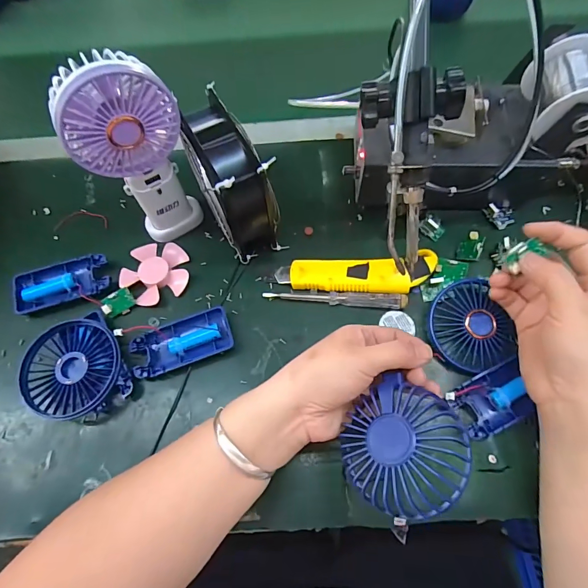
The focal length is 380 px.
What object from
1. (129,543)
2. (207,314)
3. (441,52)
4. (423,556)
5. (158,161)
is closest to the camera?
(129,543)

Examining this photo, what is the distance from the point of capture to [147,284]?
384 millimetres

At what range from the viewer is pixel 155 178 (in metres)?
0.345

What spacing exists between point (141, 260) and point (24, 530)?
25.1 cm

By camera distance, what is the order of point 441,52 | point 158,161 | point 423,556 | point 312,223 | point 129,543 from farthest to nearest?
point 441,52 > point 423,556 > point 312,223 > point 158,161 > point 129,543

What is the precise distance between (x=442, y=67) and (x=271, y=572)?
2.505ft

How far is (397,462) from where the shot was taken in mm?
246

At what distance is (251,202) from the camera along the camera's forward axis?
334mm

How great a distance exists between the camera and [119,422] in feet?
1.120

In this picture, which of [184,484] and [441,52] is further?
[441,52]

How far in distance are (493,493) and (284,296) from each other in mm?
247

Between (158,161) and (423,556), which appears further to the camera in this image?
(423,556)

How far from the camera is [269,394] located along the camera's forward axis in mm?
268

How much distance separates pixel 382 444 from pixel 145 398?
0.222 m

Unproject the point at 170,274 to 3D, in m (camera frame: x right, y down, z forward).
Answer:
(-0.128, -0.020, 0.391)

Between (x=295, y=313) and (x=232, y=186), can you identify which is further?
(x=295, y=313)

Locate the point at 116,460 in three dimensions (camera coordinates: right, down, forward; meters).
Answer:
(-0.155, 0.145, 0.328)

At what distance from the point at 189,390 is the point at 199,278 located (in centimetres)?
11.5

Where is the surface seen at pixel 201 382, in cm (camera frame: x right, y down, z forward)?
(-8.6, 8.3, 35.3)

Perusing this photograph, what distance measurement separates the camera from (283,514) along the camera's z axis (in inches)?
12.15

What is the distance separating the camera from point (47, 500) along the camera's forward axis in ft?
1.035

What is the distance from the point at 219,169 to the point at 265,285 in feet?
0.424

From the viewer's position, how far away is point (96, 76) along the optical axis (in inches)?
9.88
